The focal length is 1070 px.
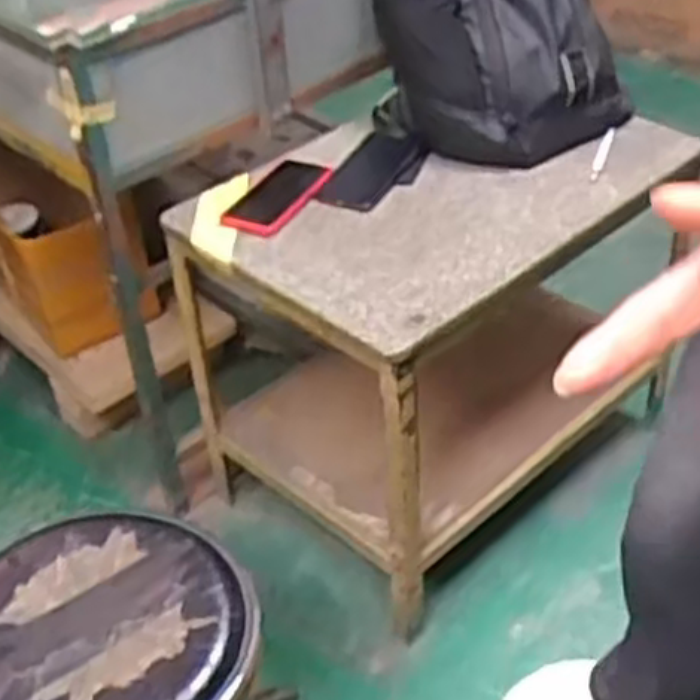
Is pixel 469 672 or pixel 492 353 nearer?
pixel 469 672

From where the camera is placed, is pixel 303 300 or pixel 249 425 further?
pixel 249 425

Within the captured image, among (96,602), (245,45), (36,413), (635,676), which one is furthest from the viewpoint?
(36,413)

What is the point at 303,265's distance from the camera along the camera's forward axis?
1.20 metres

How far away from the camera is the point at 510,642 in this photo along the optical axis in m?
1.40

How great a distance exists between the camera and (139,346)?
4.825 ft

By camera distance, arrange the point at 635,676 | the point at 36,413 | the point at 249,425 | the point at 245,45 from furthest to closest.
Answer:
1. the point at 36,413
2. the point at 249,425
3. the point at 245,45
4. the point at 635,676

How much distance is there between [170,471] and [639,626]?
742 mm

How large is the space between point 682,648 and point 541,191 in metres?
0.56

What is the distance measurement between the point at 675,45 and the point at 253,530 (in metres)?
1.73

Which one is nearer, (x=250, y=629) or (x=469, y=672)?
(x=250, y=629)

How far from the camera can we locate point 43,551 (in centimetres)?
108.2

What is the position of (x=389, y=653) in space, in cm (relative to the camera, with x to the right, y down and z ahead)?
(5.1, 39.6, 137.9)

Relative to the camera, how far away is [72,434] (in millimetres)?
1714

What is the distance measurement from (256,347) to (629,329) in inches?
58.19

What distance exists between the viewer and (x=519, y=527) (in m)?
1.47

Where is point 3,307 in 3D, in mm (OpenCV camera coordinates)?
(-557, -68, 1747)

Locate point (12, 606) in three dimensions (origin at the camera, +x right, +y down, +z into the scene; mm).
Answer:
(-323, 247, 1030)

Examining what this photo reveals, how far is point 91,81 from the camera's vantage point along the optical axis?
118.5 centimetres

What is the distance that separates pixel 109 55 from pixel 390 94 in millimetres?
382

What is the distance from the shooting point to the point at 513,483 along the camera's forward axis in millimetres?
1473

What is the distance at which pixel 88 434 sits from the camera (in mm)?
1683

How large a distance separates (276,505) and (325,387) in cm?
19.9
